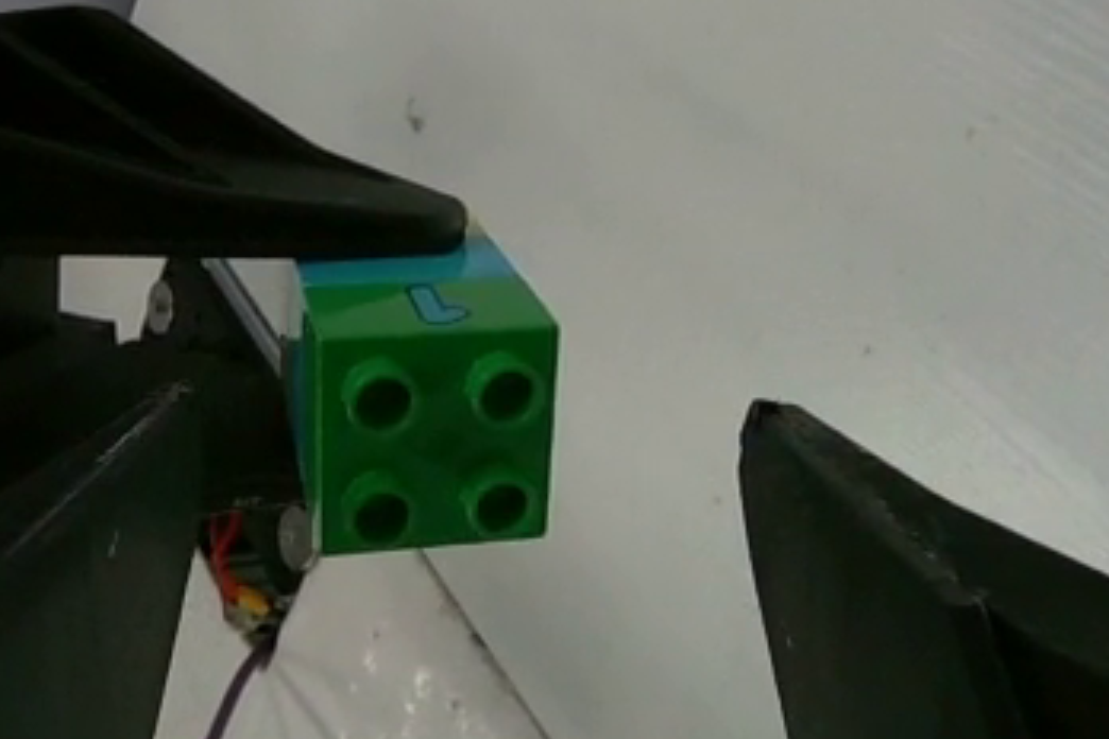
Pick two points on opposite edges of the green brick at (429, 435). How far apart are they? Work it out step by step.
True span ~ 4.0 cm
Edge pixels: (415, 258), (439, 546)
Span in the image = sqrt((439 - 415)**2 + (546 - 258)**2) = 289 px
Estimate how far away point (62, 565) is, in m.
0.101
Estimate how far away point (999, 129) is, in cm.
33.6
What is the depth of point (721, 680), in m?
0.397
